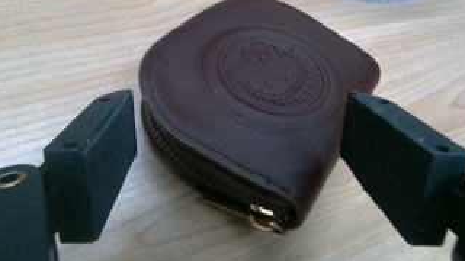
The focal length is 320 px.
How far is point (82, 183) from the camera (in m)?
0.068
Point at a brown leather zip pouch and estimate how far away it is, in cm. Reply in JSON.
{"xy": [250, 74], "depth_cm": 13.2}
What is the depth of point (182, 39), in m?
0.138
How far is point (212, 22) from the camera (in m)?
0.150
